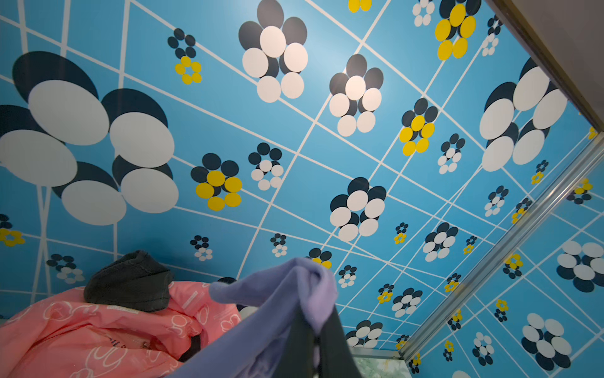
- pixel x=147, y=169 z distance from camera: 14.8 in
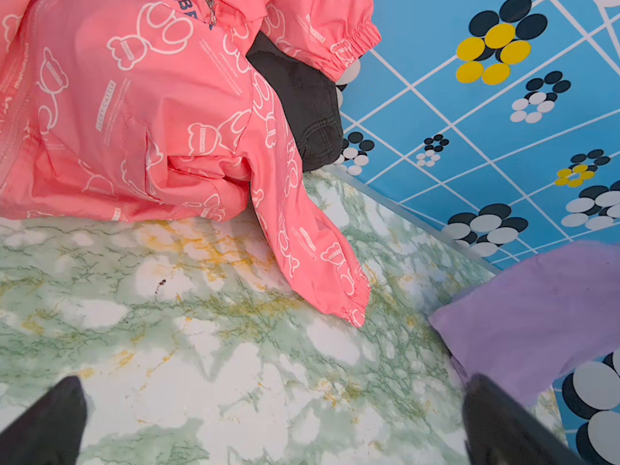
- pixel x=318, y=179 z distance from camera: 24.1 in
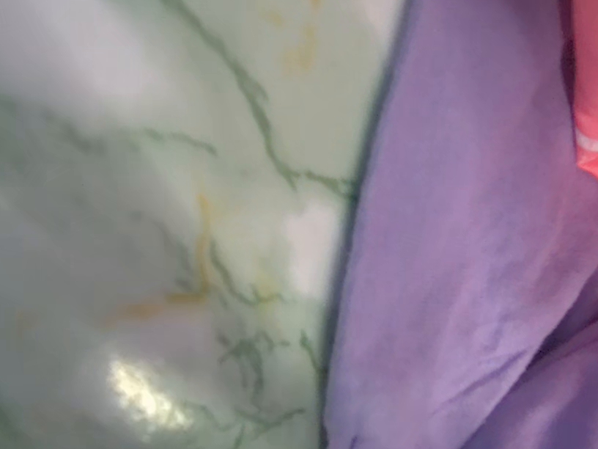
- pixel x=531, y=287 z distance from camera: 3.8 in
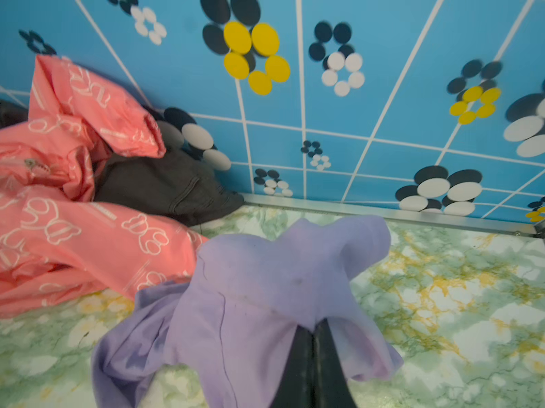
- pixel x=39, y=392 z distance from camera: 15.3 in
